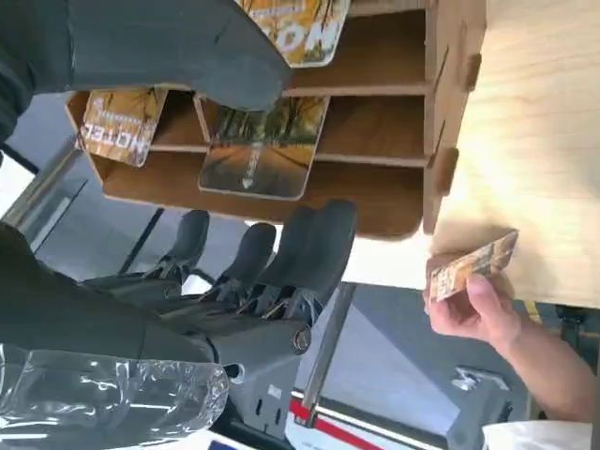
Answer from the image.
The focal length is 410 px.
<question>How much distance lies between the point at (127, 132) and the point at (587, 223), point to point (cm)? Answer in a sentence.</question>
<answer>It comes to 33.5 centimetres.</answer>
<question>What is the Euclidean distance between the point at (453, 324) and the point at (484, 287) (cm)? Answer in a sentence.</question>
<answer>That's roughly 6.0 centimetres.</answer>
<question>Any card in view? Answer yes or no.</question>
<answer>yes</answer>
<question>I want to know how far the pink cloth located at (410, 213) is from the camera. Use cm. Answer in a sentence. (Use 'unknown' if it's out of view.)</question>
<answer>unknown</answer>
